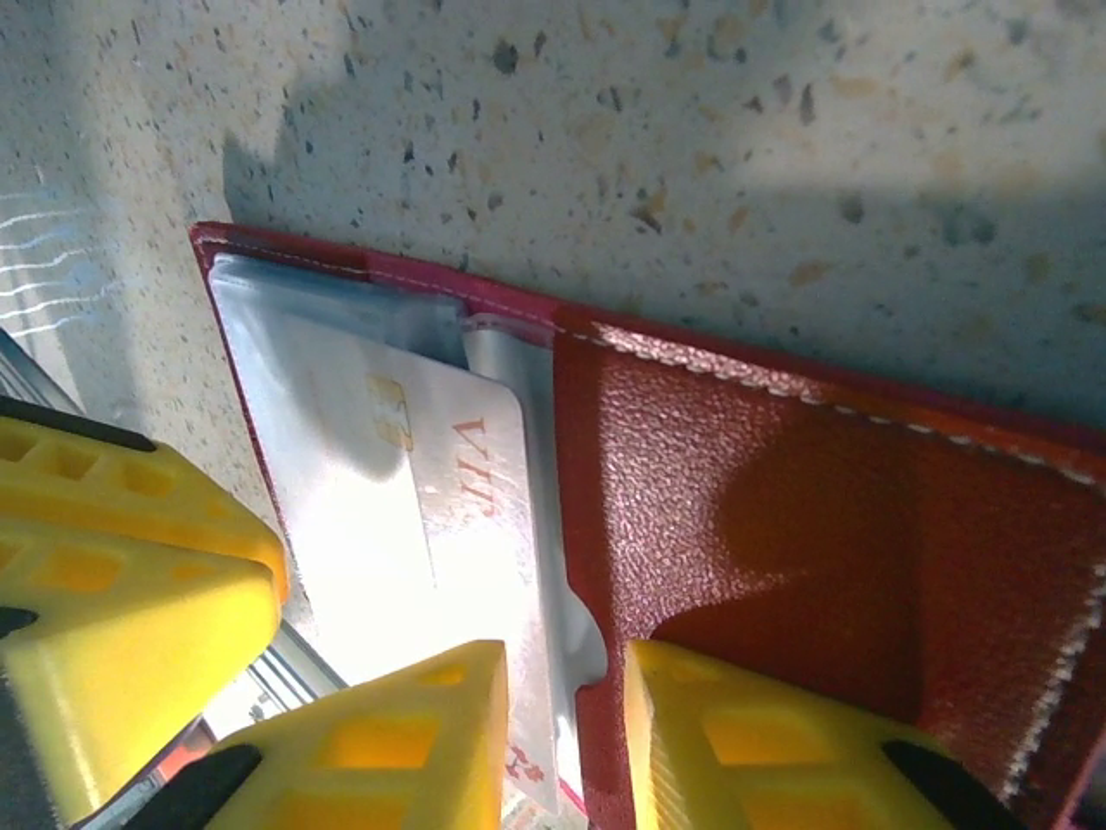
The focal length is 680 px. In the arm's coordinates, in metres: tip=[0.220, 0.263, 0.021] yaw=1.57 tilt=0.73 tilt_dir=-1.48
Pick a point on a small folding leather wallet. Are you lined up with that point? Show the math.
Small folding leather wallet: pixel (885, 545)
Where the gripper would land if lowered vertically: (597, 644)
Offset right in the picture ≈ 0.032 m
Offset up in the picture ≈ 0.036 m
Picture right, in the arm's axes = (cos(yaw), sin(yaw)) = (cos(1.57), sin(1.57)) = (0.001, 1.000)
Picture up, in the arm's axes = (-sin(yaw), cos(yaw)) = (-1.000, 0.001)
Move = offset right × picture right + offset up × picture up = 0.032 × (0.001, 1.000) + 0.036 × (-1.000, 0.001) = (-0.036, 0.032) m
Target = tip + move = (0.220, 0.263) + (-0.036, 0.032) = (0.184, 0.295) m
Distance to move = √((-0.036)² + 0.032²) = 0.048 m
Lined up (within 0.02 m)? 0.048 ≥ 0.02, so no
